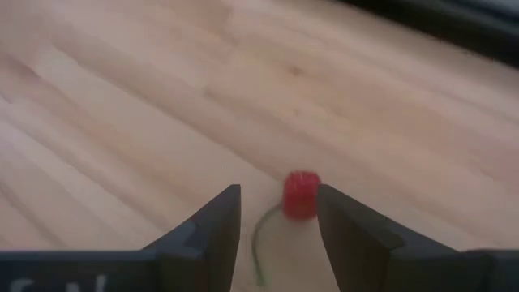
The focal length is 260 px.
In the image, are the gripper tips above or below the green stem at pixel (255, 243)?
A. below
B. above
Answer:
B. above
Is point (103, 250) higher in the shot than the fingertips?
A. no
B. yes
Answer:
A. no
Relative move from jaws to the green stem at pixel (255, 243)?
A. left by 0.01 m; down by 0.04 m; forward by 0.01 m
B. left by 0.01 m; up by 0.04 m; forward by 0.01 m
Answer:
A. left by 0.01 m; down by 0.04 m; forward by 0.01 m
